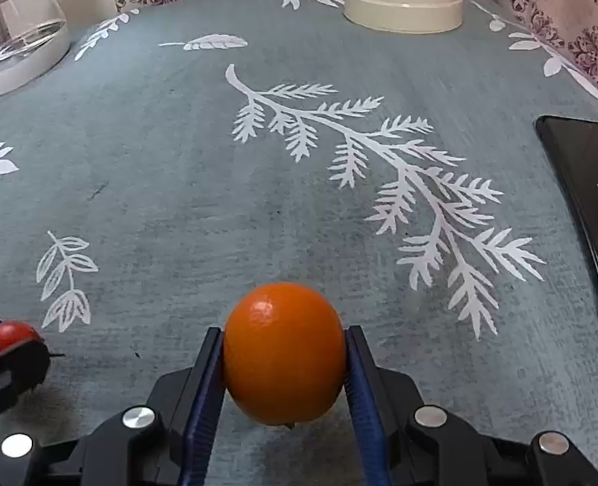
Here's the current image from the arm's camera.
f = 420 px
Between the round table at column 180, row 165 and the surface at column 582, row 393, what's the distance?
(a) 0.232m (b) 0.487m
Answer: a
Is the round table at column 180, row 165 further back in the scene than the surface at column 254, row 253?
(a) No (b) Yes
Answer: b
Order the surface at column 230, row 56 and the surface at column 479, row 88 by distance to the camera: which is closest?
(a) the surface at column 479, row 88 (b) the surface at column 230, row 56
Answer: a
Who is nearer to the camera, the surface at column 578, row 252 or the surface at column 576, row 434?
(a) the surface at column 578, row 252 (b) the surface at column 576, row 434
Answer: b
